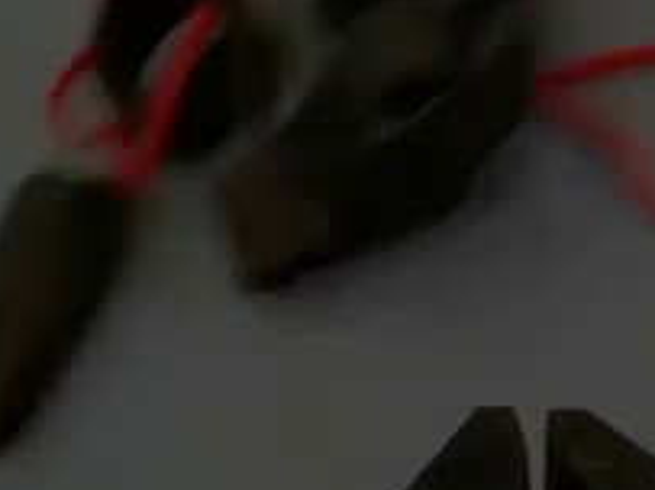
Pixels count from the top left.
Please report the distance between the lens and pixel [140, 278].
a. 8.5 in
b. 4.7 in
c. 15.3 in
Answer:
a
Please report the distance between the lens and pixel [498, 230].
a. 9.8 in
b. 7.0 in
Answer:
b
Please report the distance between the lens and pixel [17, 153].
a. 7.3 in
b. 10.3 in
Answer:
b
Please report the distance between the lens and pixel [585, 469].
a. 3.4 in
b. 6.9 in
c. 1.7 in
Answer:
a
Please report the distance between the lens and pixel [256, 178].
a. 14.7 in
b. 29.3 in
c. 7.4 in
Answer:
c
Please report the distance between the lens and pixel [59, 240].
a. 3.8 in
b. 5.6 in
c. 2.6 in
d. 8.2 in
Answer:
d
